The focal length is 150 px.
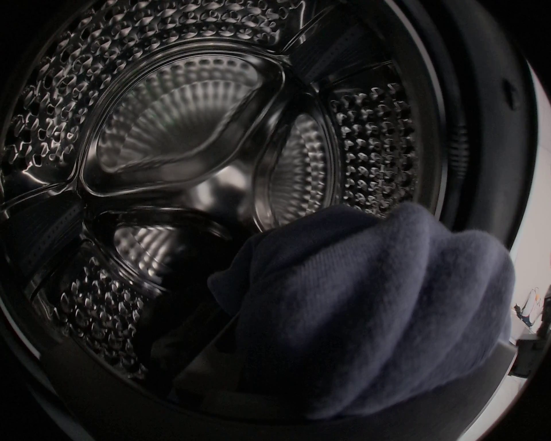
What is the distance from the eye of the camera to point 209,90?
0.570 feet

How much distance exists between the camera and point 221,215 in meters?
0.220

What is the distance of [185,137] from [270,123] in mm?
131

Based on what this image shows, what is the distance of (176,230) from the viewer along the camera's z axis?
0.208m

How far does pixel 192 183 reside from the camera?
0.189 metres

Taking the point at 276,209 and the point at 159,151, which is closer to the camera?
the point at 159,151

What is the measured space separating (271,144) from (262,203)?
0.096 metres

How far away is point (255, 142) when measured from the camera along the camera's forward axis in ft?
0.685

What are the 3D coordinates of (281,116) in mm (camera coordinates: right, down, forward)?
(12, -170, 219)

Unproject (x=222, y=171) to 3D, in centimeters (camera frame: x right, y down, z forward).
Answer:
(-7.4, -6.7, 19.9)

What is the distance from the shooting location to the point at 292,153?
0.256 meters

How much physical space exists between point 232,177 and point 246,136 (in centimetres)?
6.5

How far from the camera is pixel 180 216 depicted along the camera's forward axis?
20.0 centimetres

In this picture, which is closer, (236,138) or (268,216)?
(236,138)

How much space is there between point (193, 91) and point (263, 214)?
0.728 feet

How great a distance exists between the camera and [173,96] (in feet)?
0.493

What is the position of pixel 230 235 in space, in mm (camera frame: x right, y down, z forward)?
(-72, 28, 239)

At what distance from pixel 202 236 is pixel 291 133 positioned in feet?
0.758

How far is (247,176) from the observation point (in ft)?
0.712

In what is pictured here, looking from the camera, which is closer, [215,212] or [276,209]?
[215,212]
